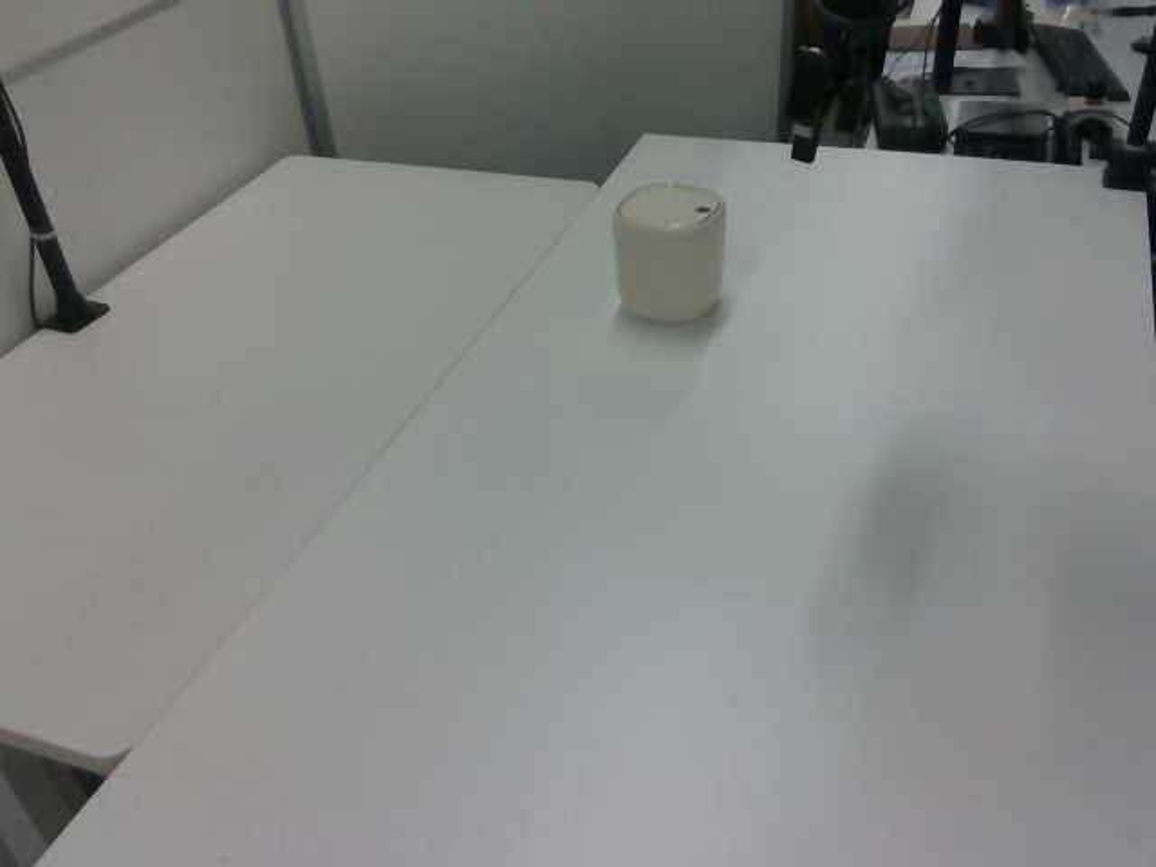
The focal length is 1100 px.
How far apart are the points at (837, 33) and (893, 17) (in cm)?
5.0
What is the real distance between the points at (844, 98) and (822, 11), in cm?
12.5
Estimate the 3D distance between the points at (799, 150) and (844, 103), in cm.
9.9
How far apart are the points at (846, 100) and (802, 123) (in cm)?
10.2
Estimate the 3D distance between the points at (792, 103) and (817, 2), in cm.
8.5
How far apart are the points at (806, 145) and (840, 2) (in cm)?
12.0
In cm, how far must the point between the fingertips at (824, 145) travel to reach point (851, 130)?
4.4
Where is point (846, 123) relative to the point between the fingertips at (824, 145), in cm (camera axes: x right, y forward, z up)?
2.6, 2.4, 2.7
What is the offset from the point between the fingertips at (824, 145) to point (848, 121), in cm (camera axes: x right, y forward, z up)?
2.7, 2.2, 2.8
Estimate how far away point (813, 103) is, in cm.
93.6
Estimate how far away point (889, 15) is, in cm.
92.8
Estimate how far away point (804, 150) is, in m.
0.979
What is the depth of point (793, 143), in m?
0.982
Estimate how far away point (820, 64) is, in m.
0.919
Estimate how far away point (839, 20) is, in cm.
92.4
